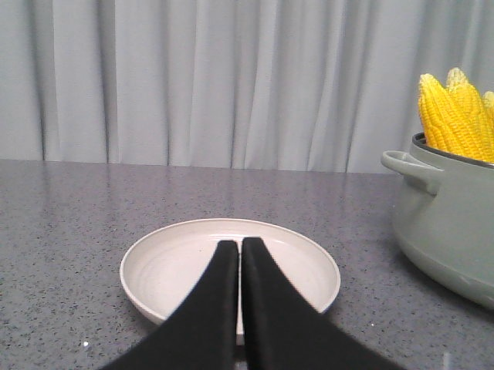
the pot at pixel (443, 217) offset left or right of the gripper	right 19 cm
the white plate at pixel (162, 267) horizontal offset from tool tip	left 7 cm
forward distance from the gripper tips along the tool axis to the pot at pixel (443, 217)	20 cm
